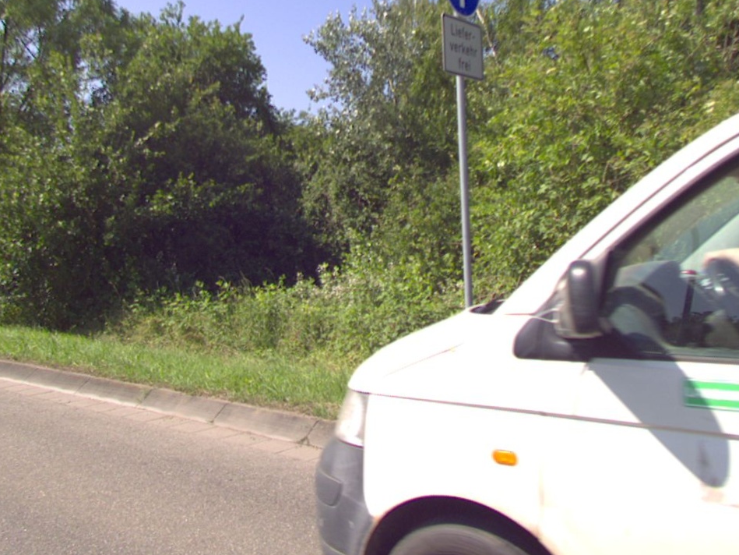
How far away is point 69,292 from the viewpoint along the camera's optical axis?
14.0 m

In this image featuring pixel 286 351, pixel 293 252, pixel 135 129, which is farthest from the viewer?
pixel 293 252

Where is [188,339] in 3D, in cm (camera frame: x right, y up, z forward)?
(-277, -92, 1158)

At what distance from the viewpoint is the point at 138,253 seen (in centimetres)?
1484

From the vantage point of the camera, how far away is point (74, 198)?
45.0 ft

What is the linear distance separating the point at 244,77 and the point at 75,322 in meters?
11.6

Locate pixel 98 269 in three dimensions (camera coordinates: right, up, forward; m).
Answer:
(-5.10, 0.13, 14.08)

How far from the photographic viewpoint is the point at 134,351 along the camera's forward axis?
33.6 feet

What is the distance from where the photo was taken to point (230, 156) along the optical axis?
20.5 meters

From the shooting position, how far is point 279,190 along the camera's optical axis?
20.6m

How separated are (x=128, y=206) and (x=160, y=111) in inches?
191

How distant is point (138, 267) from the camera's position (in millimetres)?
14838

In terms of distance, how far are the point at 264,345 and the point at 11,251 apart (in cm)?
554

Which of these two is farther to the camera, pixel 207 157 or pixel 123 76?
pixel 207 157

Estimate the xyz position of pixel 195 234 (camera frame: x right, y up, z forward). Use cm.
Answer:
(-385, 90, 1657)

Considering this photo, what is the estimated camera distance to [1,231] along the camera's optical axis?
14429 mm

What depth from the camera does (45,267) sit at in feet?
44.8

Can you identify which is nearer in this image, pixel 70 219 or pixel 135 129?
pixel 70 219

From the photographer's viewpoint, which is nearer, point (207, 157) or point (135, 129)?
point (135, 129)

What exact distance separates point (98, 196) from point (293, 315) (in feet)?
16.7

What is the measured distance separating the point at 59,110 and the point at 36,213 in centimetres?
285

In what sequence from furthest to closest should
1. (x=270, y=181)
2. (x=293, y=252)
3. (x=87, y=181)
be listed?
(x=270, y=181), (x=293, y=252), (x=87, y=181)

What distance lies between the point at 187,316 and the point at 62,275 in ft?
13.3
